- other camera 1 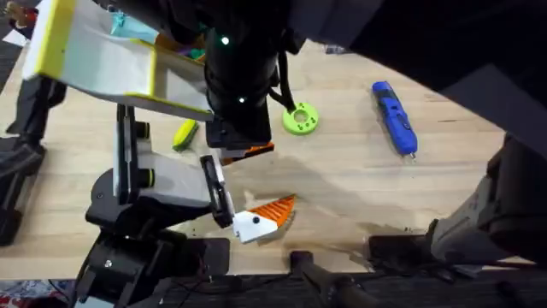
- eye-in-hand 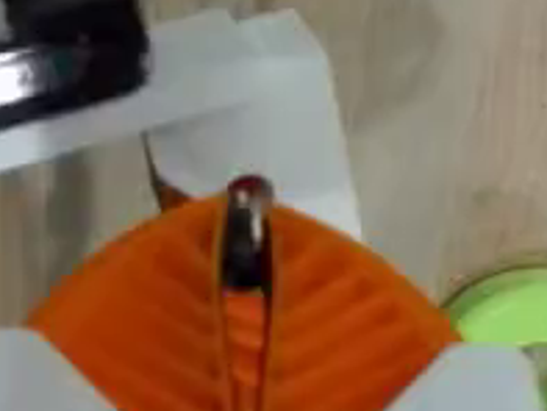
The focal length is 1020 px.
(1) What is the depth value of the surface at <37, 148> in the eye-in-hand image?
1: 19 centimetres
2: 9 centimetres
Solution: 1: 19 centimetres
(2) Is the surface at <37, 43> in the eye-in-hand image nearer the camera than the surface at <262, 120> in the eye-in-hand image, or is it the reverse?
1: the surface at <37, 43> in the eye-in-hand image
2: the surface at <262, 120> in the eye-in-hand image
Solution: 1: the surface at <37, 43> in the eye-in-hand image
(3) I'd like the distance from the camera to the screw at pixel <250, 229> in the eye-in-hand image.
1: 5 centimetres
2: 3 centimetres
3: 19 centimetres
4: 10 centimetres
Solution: 3: 19 centimetres
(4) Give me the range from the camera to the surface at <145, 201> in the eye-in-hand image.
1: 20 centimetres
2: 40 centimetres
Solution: 2: 40 centimetres
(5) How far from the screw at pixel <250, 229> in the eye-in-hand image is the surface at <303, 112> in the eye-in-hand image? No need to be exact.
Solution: 3 centimetres
